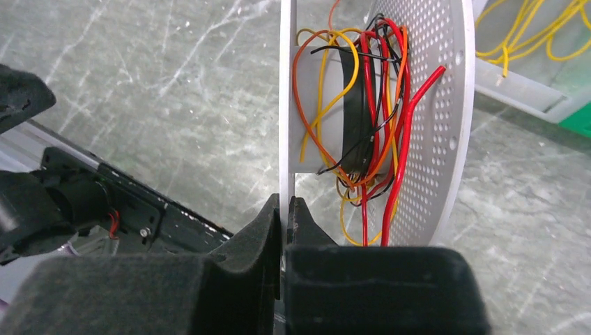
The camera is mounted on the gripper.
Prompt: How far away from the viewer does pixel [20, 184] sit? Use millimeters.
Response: About 304 mm.

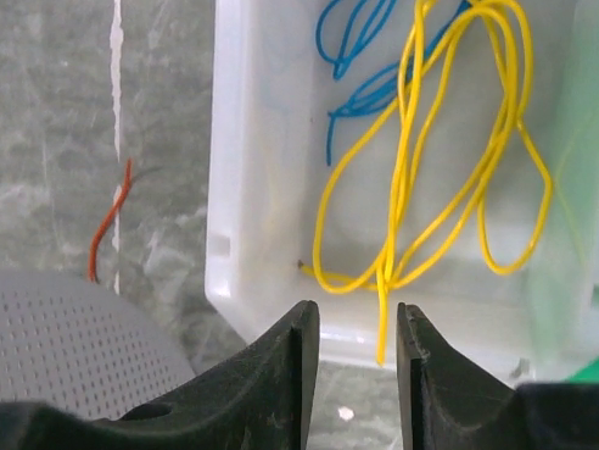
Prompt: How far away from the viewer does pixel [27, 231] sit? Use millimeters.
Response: About 273 mm.

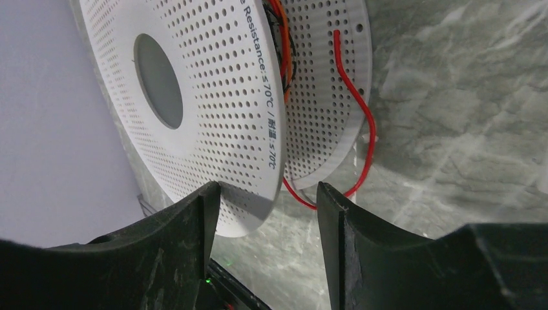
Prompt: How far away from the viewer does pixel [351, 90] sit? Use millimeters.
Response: About 141 mm.

